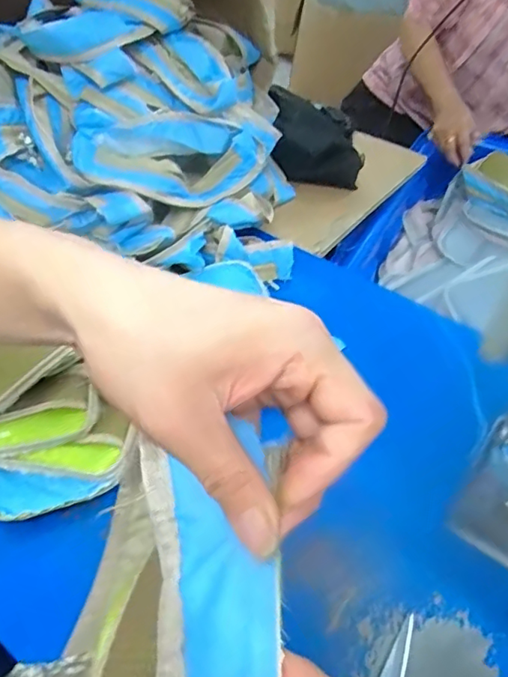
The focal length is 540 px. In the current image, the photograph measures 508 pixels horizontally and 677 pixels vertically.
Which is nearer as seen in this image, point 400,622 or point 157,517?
point 157,517

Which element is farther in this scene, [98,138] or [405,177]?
[405,177]

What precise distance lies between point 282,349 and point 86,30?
0.65 m

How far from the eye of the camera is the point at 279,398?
216 mm

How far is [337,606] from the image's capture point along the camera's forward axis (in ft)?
1.48

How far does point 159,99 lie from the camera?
2.374 feet

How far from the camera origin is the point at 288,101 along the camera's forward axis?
95.0cm

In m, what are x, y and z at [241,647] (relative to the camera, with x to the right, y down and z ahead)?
(-0.004, 0.112, 0.195)

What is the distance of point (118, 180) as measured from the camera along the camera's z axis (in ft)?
2.08

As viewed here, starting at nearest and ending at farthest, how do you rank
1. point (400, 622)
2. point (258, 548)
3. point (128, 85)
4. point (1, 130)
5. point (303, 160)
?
point (258, 548) → point (400, 622) → point (1, 130) → point (128, 85) → point (303, 160)

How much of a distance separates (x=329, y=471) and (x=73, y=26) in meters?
0.68

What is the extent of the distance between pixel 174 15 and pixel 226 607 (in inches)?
30.71

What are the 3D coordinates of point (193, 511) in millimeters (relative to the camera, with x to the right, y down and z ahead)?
(-25, 71, 221)

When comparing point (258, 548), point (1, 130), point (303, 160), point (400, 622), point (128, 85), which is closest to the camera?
point (258, 548)

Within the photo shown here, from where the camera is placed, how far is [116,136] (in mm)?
644

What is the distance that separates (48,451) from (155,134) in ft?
1.30

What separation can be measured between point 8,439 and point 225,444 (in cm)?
37.1

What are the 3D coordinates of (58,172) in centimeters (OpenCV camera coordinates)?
(-22.8, -19.3, 62.7)

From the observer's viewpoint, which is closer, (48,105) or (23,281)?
(23,281)

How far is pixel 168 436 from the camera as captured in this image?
7.91 inches

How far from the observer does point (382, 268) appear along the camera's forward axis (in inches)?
38.38

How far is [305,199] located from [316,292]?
242 mm

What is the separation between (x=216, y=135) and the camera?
2.273 feet
